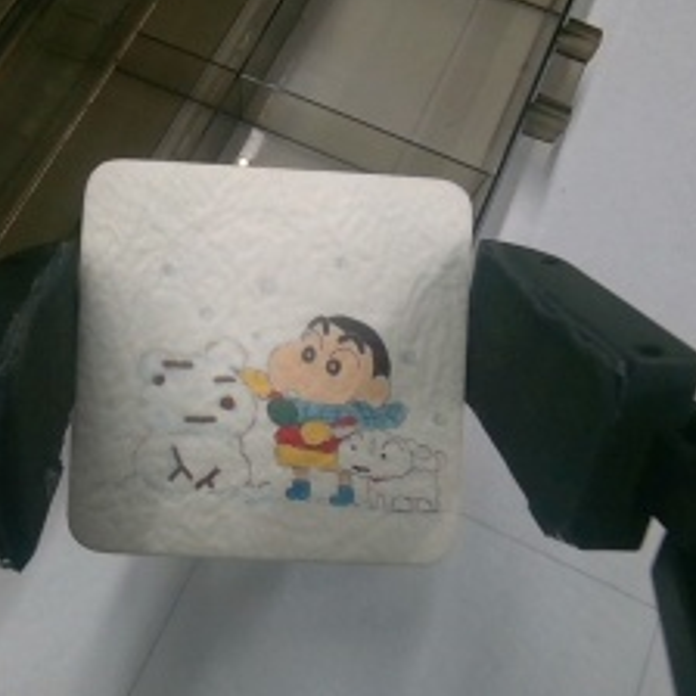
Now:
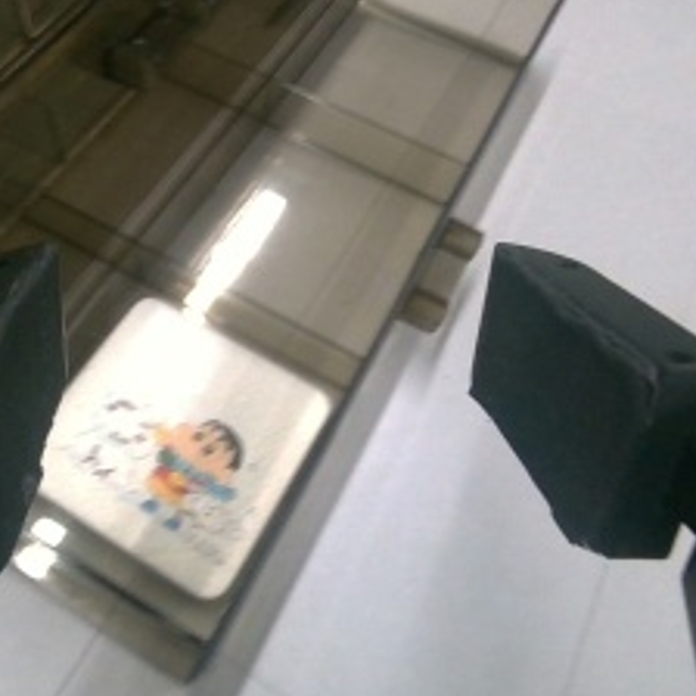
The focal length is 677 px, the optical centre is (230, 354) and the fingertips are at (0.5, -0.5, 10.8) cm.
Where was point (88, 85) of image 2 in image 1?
out of view
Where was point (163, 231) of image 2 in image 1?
[261, 58]
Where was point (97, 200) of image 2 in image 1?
[184, 33]
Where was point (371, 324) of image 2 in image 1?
[481, 144]
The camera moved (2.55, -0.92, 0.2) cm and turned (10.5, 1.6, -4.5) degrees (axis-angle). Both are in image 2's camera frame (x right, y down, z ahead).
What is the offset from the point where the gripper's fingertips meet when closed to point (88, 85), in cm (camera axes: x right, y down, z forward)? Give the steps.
Same point in image 1: out of view, so can't triangulate
Estimated depth ≈ 15.2 cm
Right of the camera = (x − centre x) × depth ÷ focal length = (88 − 230) × 15.2 ÷ 677 = -3.2 cm
Down from the camera = (y − centre y) × depth ÷ focal length = (85 − 354) × 15.2 ÷ 677 = -6.0 cm
From the fingertips = (right, down, depth) − fingertips = (-3.2, -6.0, 15.2) − (0.5, -0.5, 10.8) = (-3.7, -5.5, 4.4) cm
Between the fingers? no
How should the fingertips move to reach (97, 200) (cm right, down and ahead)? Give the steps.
Same point in image 1: (184, 33)
Lens distortion: small
Corrected for the turn = (184, 33) rotated by (-10.5, -1.6, 4.5) degrees = (188, 171)
Shift in x = 188 − 97 = 91 px
Pixels from centre = 188 − 230 = -42 px
Depth = (focal length × move right − pixels from centre × move ahead) ÷ shift = (677 × 2.55 − (-42) × 0.2) ÷ 91 = (1726.35 − (-8.4)) ÷ 91 = 1734.75 ÷ 91 = 19.1 cm
Right of the camera = (x − centre x) × depth ÷ focal length = (97 − 230) × 19.1 ÷ 677 = -3.8 cm
Down from the camera = (y − centre y) × depth ÷ focal length = (200 − 354) × 19.1 ÷ 677 = -4.3 cm
From the fingertips = (right, down, depth) − fingertips = (-3.8, -4.3, 19.1) − (0.5, -0.5, 10.8) = (-4.3, -3.8, 8.3) cm
Between the fingers? no
